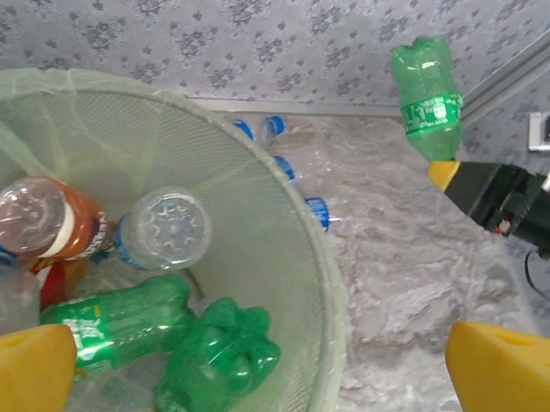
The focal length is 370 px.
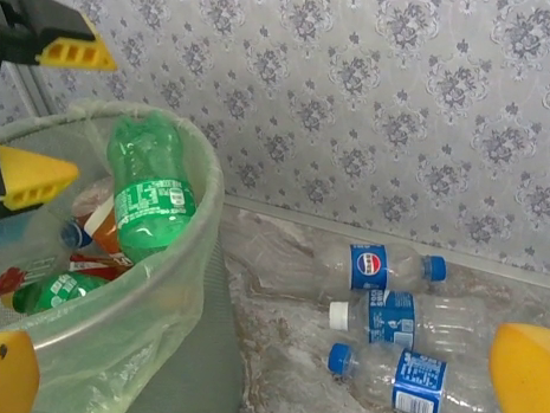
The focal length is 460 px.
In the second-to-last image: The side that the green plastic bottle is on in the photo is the right.
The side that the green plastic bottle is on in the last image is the left.
